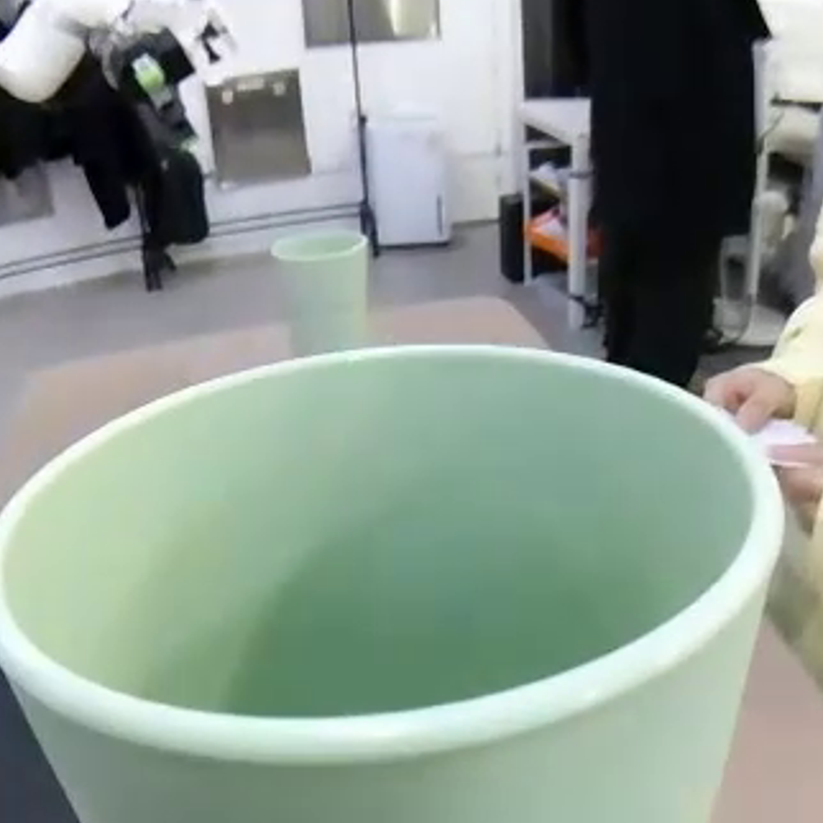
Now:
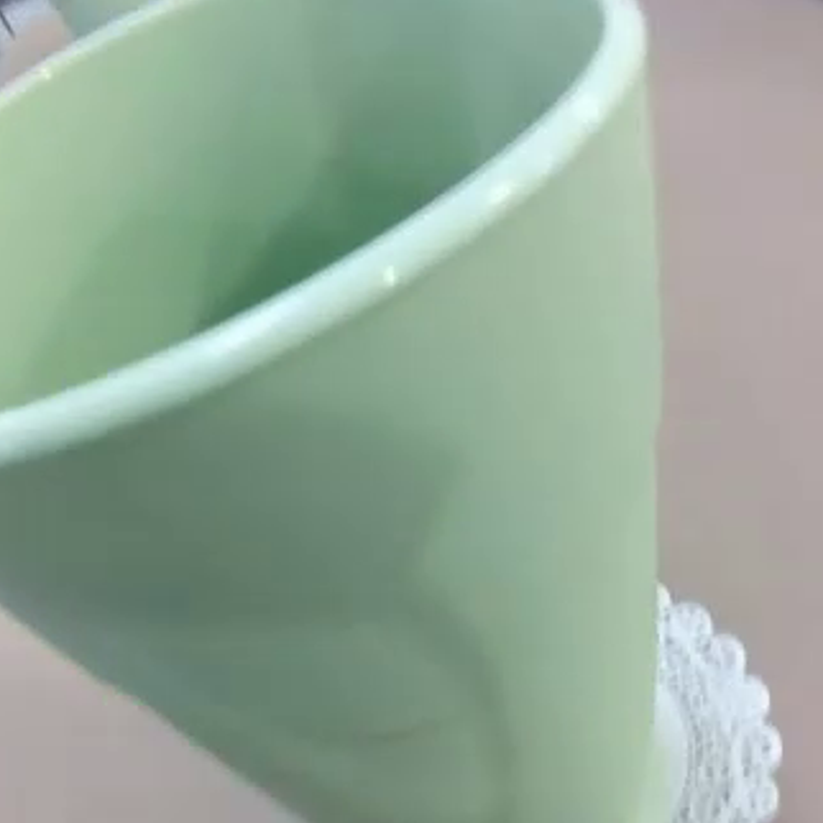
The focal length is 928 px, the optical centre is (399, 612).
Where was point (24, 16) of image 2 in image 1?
out of view
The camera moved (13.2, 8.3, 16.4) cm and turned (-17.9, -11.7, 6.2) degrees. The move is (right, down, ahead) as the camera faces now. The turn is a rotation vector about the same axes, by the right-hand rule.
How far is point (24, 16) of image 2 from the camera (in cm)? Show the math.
Same point in image 1: out of view, so can't triangulate
Estimated depth ≈ 336.9 cm
